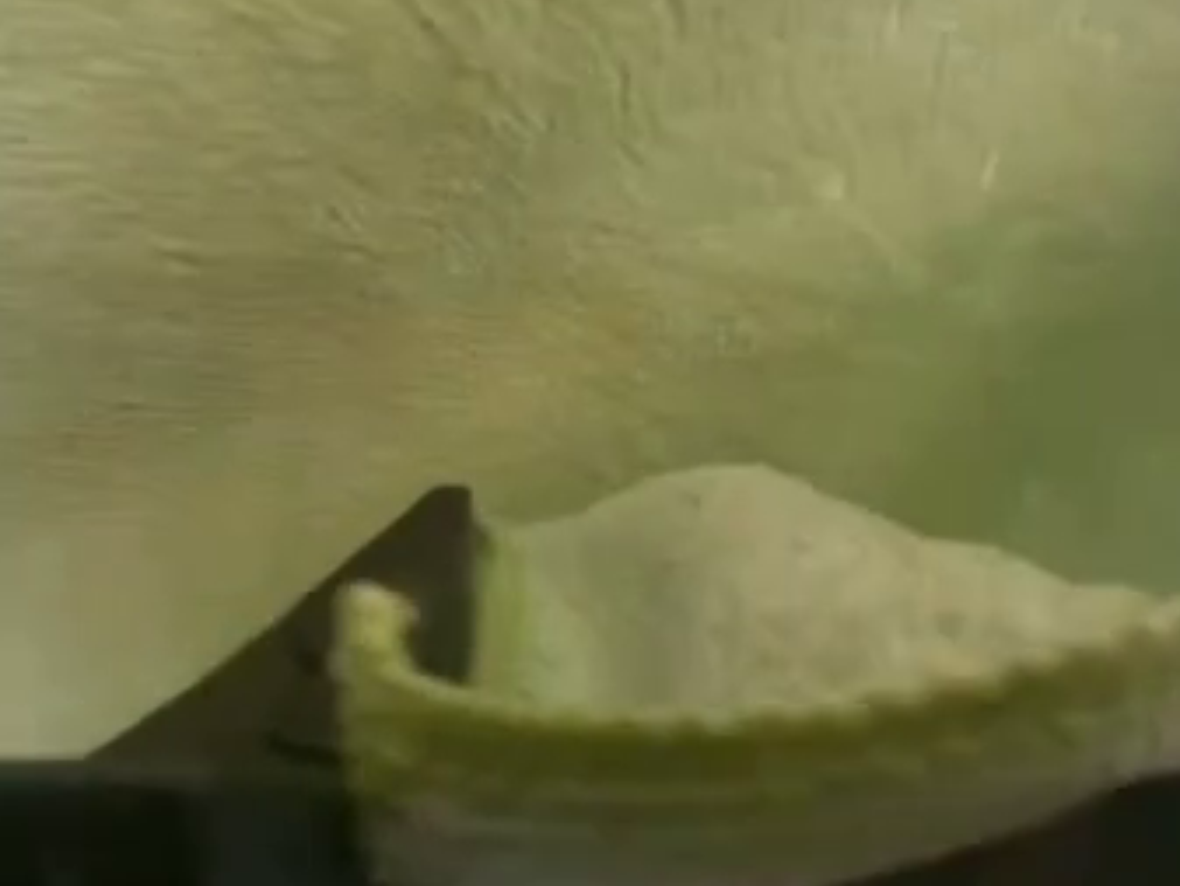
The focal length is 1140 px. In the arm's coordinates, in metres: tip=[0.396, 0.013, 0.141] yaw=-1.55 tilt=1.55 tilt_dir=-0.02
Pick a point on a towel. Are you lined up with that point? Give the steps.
Towel: at (807, 131)
Where the gripper would land if lowered vertically: left of the image
Error right in the image ≈ -0.010 m (as if seen from straight overhead; perspective puts the point's pixel right of the landing spot)
Error up in the image ≈ 0.033 m
Image right, in the arm's axes = (cos(yaw), sin(yaw)) = (cos(-1.55), sin(-1.55)) = (0.021, -1.000)
Image up, in the arm's axes = (-sin(yaw), cos(yaw)) = (1.000, 0.021)
Move = error right × image right + error up × image up = -0.010 × (0.021, -1.000) + 0.033 × (1.000, 0.021) = (0.033, 0.011) m
New position = tip + move = (0.396, 0.013) + (0.033, 0.011) = (0.429, 0.024) m
Distance to move = √(0.033² + 0.011²) = 0.035 m
Lined up (within 0.02 m)? 0.035 ≥ 0.02, so no
